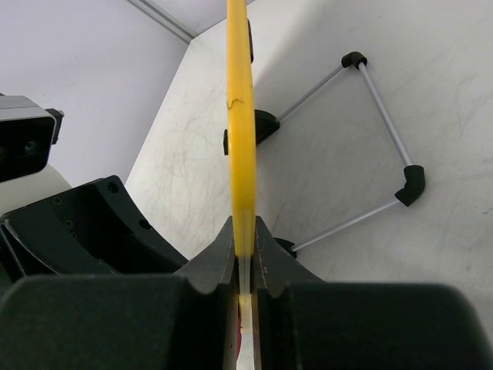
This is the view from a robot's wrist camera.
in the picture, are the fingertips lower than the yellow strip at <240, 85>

yes

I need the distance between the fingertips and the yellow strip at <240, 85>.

roughly 0.086 meters

